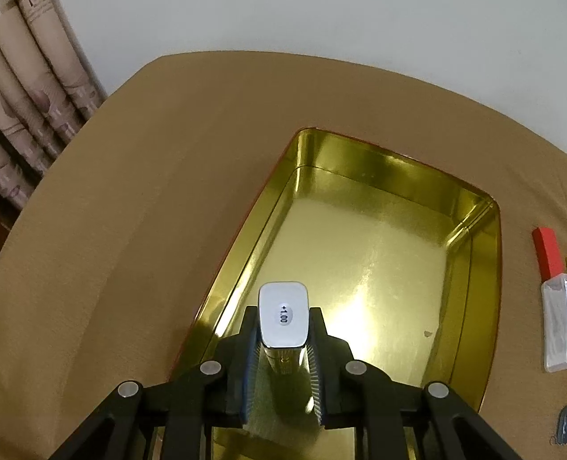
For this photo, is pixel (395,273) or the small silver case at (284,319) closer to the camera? The nearer to the camera, of pixel (395,273) and the small silver case at (284,319), is the small silver case at (284,319).
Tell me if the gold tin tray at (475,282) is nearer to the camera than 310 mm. Yes.
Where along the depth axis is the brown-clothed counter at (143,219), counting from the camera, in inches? The brown-clothed counter at (143,219) lies at roughly 8.9 in from the camera.
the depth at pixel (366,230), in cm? From where the picture was taken, pixel (366,230) is about 20.8 cm away.
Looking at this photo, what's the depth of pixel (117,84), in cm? From where the picture was taken, pixel (117,84) is about 53.2 cm away.
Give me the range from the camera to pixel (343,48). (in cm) The range from the camera to pixel (343,48) is 33.7 cm.
